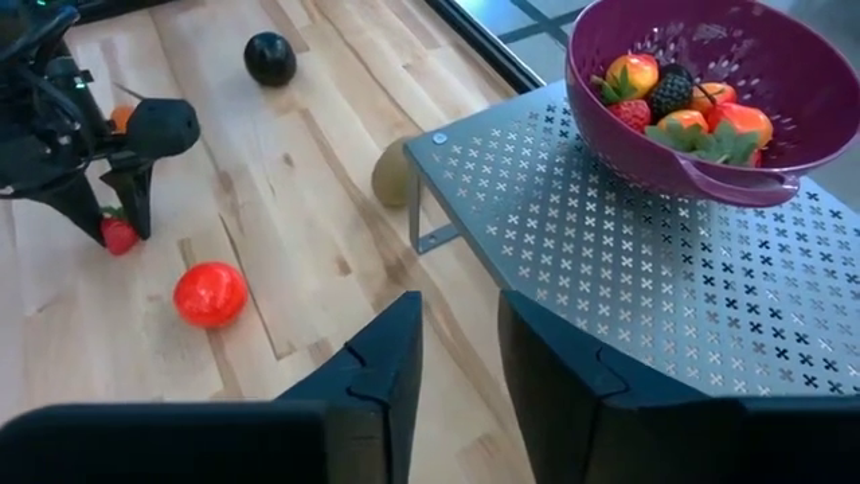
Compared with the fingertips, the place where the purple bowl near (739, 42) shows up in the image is higher.
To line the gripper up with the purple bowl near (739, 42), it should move 0.186m to the right and 0.075m up.
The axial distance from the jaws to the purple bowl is 0.204m.
